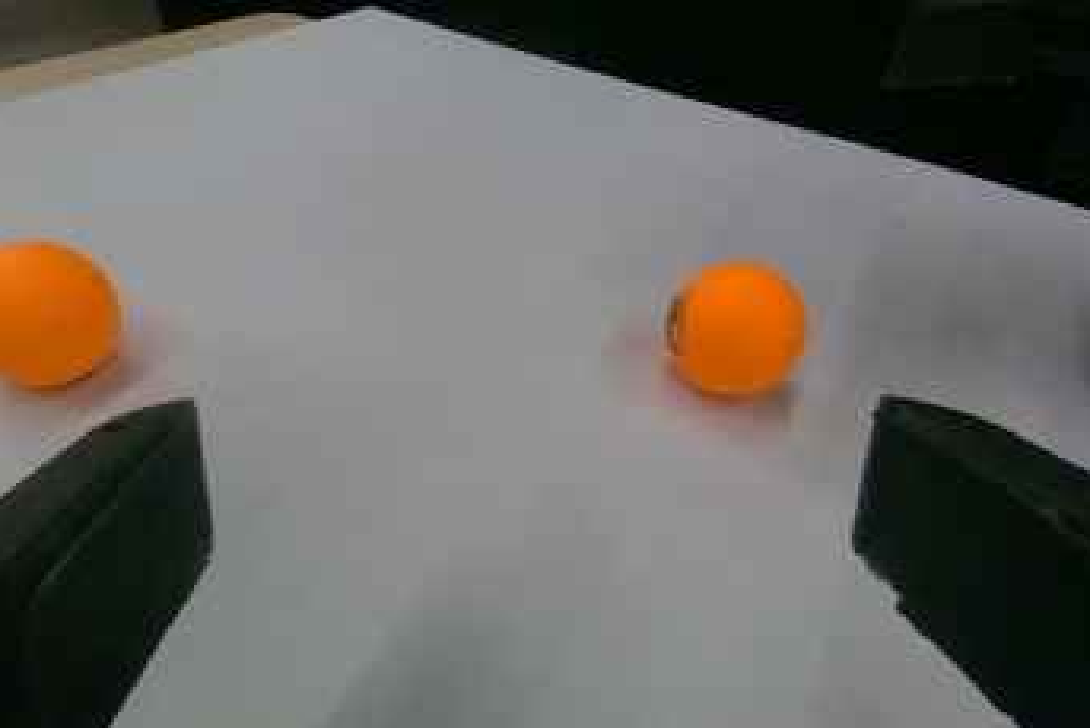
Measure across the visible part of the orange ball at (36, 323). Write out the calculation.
Real span ≈ 3.8 cm
Edges: (36, 243), (36, 386)
Apparent span = 386 - 243 = 143 px
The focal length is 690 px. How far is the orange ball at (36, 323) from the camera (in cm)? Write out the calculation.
Depth = focal length × real span / apparent span = 690 × 3.8 / 143 = 18.3 cm
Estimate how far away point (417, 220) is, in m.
0.279
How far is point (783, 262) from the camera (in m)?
0.281
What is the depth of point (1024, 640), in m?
0.060
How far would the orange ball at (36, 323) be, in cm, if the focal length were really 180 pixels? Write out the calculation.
Depth = focal length × real span / apparent span = 180 × 3.8 / 143 = 4.8 cm
